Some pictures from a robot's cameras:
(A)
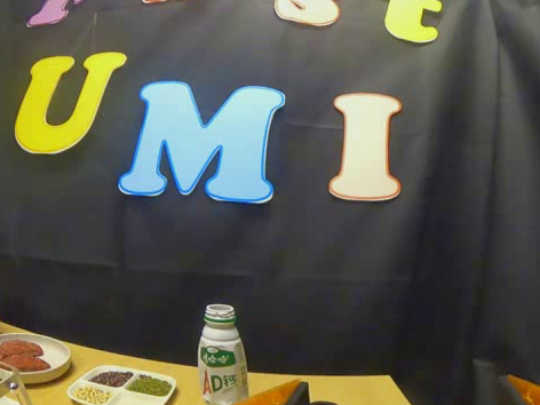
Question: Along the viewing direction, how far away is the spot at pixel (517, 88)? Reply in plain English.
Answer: The camera sees the spot at pixel (517, 88) at a depth of 766mm.

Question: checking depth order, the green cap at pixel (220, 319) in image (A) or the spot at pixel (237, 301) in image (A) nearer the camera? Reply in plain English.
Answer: Of the green cap at pixel (220, 319) in image (A) and the spot at pixel (237, 301) in image (A), the lower depth value goes to the green cap at pixel (220, 319) in image (A).

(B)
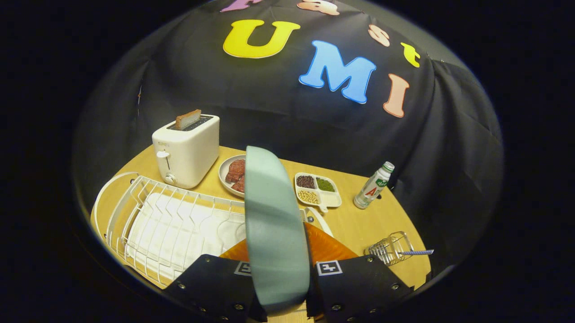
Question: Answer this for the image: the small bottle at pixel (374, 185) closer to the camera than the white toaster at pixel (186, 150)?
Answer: Nope.

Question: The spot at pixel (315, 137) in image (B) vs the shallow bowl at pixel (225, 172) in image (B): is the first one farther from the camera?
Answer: Yep.

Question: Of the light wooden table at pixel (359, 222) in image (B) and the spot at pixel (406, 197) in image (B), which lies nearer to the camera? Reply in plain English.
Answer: Between the light wooden table at pixel (359, 222) in image (B) and the spot at pixel (406, 197) in image (B), the one more in the foreground is the light wooden table at pixel (359, 222) in image (B).

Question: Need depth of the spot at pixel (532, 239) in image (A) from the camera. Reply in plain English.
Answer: The spot at pixel (532, 239) in image (A) lies at roughly 629mm from the camera.

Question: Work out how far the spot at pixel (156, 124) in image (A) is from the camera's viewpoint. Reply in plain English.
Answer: The z-distance from the camera to the spot at pixel (156, 124) in image (A) is 885mm.

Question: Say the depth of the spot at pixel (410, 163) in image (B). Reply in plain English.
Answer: The estimated depth of the spot at pixel (410, 163) in image (B) from the camera is 767mm.

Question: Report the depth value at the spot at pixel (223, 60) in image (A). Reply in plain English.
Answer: From where the picture was taken, the spot at pixel (223, 60) in image (A) is about 912mm away.

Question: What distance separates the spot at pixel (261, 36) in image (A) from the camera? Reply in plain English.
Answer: Relative to the camera, the spot at pixel (261, 36) in image (A) sits at a depth of 926mm.

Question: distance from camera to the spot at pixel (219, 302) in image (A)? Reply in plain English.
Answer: Measured from the camera, the spot at pixel (219, 302) in image (A) is 824mm away.

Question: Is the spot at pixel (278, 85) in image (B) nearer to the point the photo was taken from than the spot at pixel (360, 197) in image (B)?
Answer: Nope.

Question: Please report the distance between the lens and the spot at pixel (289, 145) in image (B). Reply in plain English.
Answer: Measured from the camera, the spot at pixel (289, 145) in image (B) is 728mm away.

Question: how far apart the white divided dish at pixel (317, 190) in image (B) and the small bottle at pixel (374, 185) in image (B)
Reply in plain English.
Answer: In the real scene, the white divided dish at pixel (317, 190) in image (B) and the small bottle at pixel (374, 185) in image (B) are separated by 192mm, point to point.

